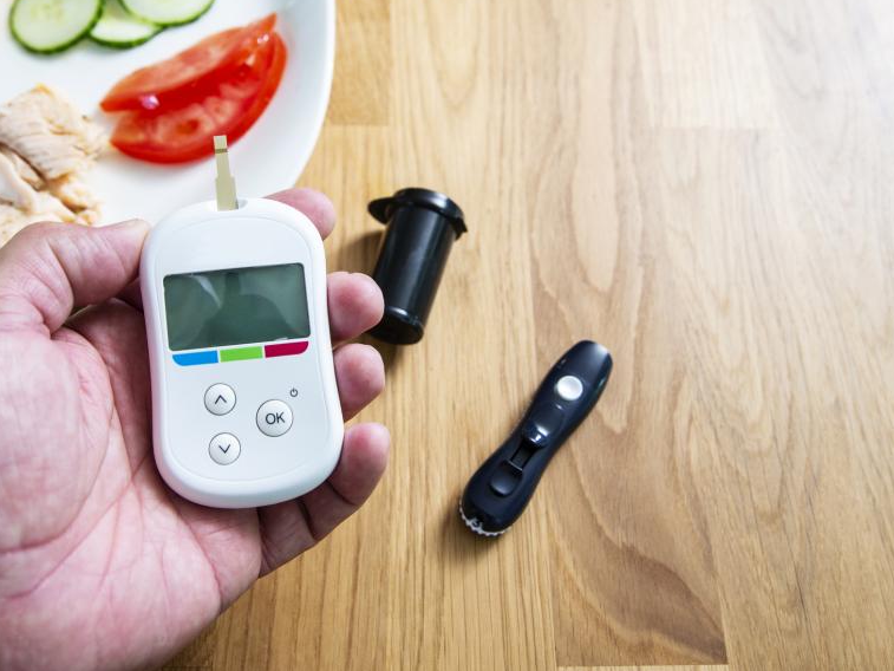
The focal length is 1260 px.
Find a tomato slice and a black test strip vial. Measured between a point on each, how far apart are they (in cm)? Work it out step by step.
Tomato slice: pixel (186, 70), depth ≈ 49.8 cm
Black test strip vial: pixel (412, 258), depth ≈ 46.5 cm
Gap in the image plane ≈ 11.6 cm
Depth gap = 49.8 − 46.5 = 3.3 cm
Straight-line distance = √(gap in the image plane² + depth gap²) = √(11.6² + 3.3²) = 12.1 cm
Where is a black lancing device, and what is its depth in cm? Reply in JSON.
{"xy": [535, 440], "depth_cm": 45.0}
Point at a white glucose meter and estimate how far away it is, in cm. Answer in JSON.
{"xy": [239, 350], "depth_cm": 39.9}
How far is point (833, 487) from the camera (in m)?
0.47
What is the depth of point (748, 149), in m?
0.54
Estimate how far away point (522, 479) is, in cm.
44.7
